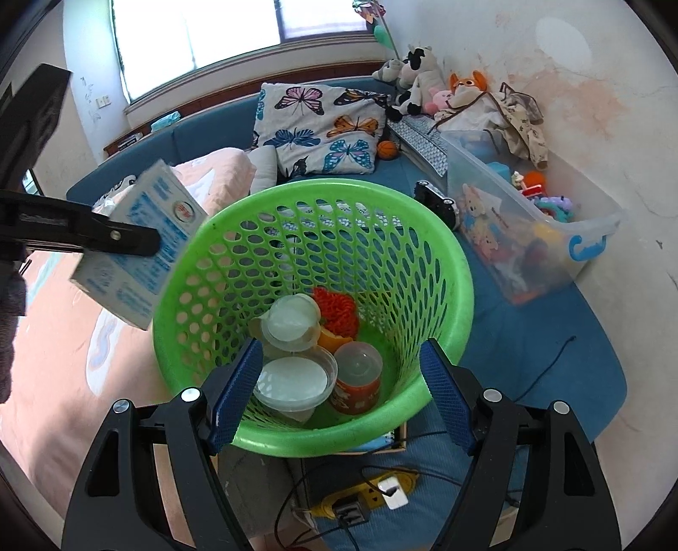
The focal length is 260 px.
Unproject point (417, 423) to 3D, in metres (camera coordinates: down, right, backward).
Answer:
(0.240, 0.126, -0.362)

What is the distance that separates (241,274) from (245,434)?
218mm

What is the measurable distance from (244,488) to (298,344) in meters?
0.194

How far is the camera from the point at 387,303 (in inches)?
13.64

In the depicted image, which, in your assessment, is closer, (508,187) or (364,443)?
(364,443)

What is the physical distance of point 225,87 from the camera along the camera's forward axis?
4.027 ft

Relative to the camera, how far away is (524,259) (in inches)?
16.27

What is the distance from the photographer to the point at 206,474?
43mm

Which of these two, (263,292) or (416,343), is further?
(263,292)

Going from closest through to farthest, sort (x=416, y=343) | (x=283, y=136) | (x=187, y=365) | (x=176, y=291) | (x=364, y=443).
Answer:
(x=364, y=443), (x=187, y=365), (x=176, y=291), (x=416, y=343), (x=283, y=136)

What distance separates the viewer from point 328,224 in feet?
1.040

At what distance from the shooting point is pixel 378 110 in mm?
993

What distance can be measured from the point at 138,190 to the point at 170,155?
4.351 ft

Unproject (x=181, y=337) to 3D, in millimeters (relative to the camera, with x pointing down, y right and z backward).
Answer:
(54, -137, -194)

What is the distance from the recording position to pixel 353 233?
31.1cm

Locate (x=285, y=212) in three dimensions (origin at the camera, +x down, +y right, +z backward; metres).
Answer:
(-0.075, -0.064, -0.303)

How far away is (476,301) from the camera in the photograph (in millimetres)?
506

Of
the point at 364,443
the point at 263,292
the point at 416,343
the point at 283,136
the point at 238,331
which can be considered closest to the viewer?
the point at 364,443

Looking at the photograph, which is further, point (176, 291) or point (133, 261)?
point (176, 291)

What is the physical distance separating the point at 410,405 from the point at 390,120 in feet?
3.961

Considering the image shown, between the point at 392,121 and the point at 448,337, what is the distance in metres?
1.154

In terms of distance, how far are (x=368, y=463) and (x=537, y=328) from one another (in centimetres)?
42.8

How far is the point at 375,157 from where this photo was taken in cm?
104.6
